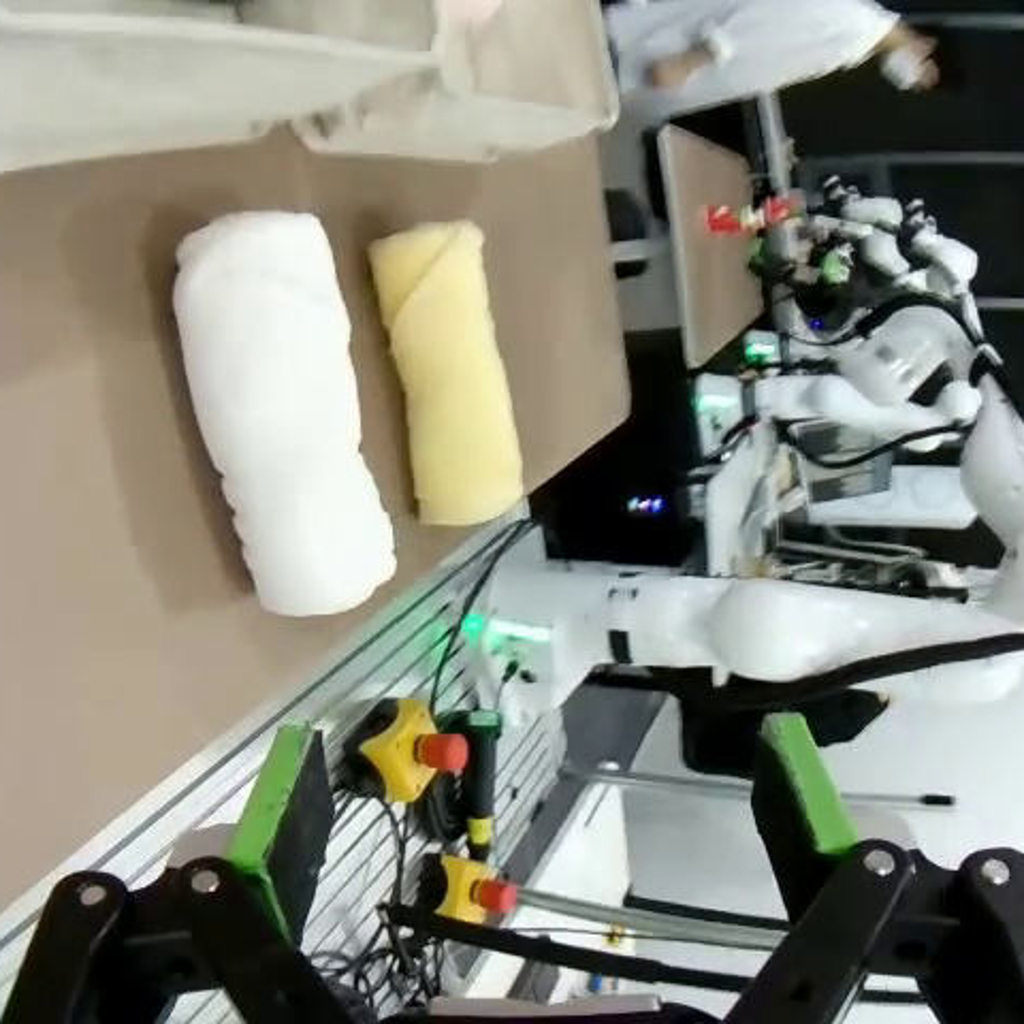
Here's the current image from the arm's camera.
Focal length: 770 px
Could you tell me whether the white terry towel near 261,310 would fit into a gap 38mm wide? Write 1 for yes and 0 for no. 0
